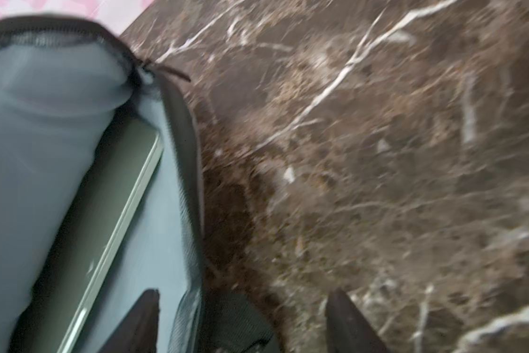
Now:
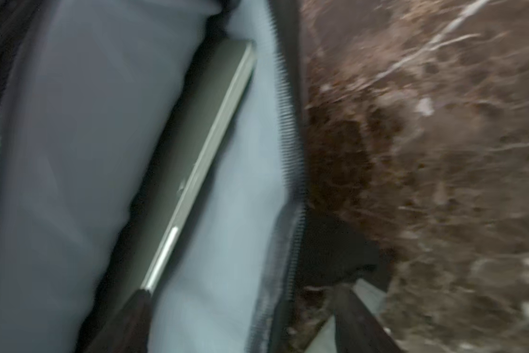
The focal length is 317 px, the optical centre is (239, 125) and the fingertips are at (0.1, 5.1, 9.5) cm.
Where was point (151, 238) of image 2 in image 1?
[57, 323]
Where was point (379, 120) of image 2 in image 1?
[258, 184]
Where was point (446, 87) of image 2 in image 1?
[303, 160]
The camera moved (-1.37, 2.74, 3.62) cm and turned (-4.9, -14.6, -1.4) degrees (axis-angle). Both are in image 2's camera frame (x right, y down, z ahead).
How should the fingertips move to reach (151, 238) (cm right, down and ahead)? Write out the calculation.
In image 1: (57, 323)
Lens distortion: small, but non-square pixels can throw off triangulation
Estimated depth ≈ 18.8 cm
Right of the camera ≈ -5.2 cm
Down from the camera ≈ 6.2 cm
Offset = (right, down, depth) − fingertips = (-5.2, 6.2, 18.8) − (0.1, 5.1, 9.5) = (-5.3, 1.1, 9.3) cm
Is that point where the fingertips would close? no
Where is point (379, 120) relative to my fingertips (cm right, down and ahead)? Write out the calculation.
In image 1: (258, 184)
Lens distortion: small, but non-square pixels can throw off triangulation
Estimated depth ≈ 20.8 cm
Right of the camera = (x − centre x) × depth / focal length = (379 − 239) × 20.8 / 317 = 9.2 cm
Down from the camera = (y − centre y) × depth / focal length = (120 − 125) × 20.8 / 317 = -0.3 cm
Offset = (right, down, depth) − fingertips = (9.2, -0.3, 20.8) − (0.1, 5.1, 9.5) = (9.1, -5.4, 11.3) cm
Is that point where the fingertips would close? no
